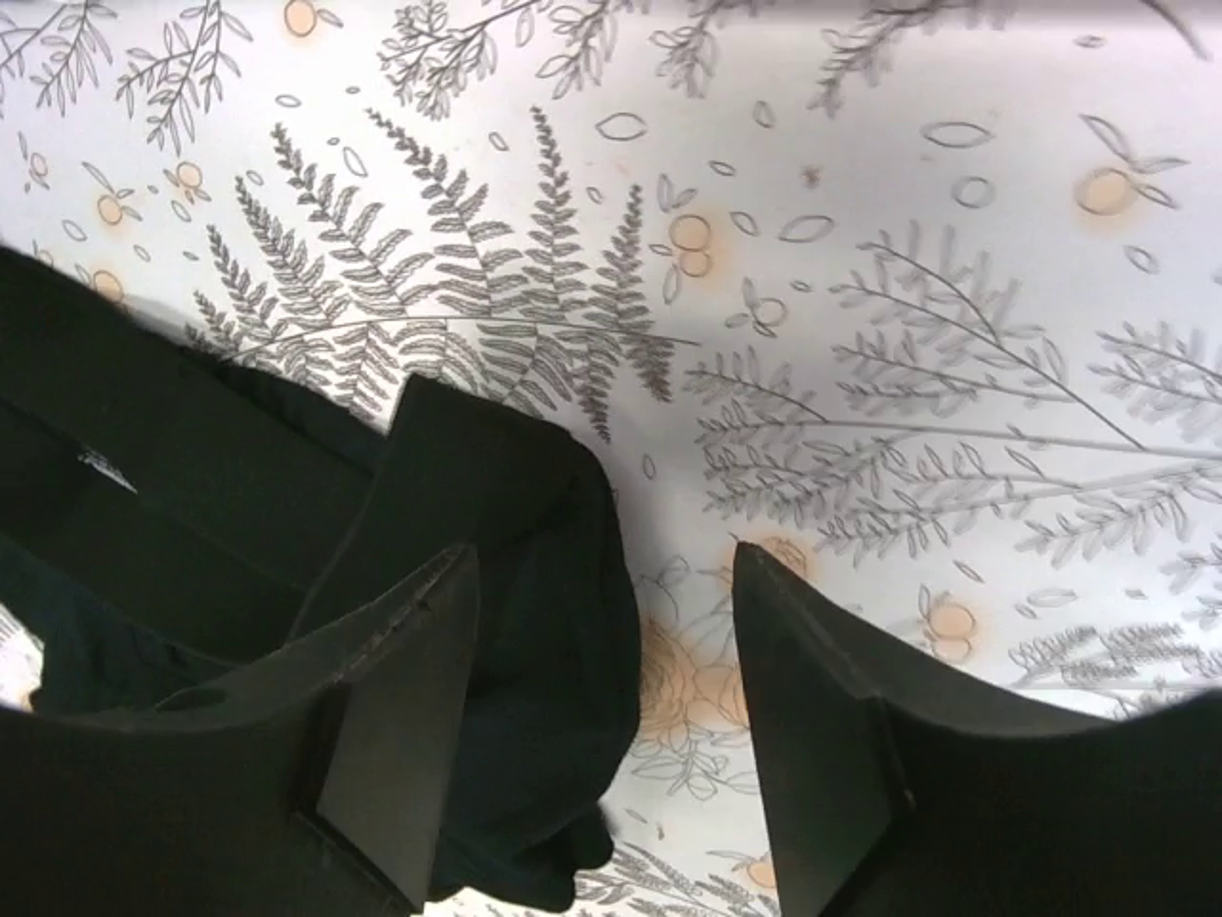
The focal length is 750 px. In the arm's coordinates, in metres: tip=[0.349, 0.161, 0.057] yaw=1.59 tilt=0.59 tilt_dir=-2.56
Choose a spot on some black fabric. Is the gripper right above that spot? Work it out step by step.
Black fabric: pixel (264, 514)
Spot straight below the gripper: (668, 480)
Error right in the picture ≈ -0.103 m
Error up in the picture ≈ -0.013 m
Picture right, in the arm's axes = (cos(yaw), sin(yaw)) = (cos(1.59), sin(1.59)) = (-0.019, 1.000)
Picture up, in the arm's axes = (-sin(yaw), cos(yaw)) = (-1.000, -0.019)
Move = error right * picture right + error up * picture up = -0.103 * (-0.019, 1.000) + (-0.013) * (-1.000, -0.019) = (0.015, -0.103) m
Goal = tip + move = (0.349, 0.161) + (0.015, -0.103) = (0.364, 0.058) m
Length of the move = sqrt(0.015^2 + (-0.103)^2) = 0.104 m
Lined up (within 0.02 m)? 0.104 >= 0.02, so no
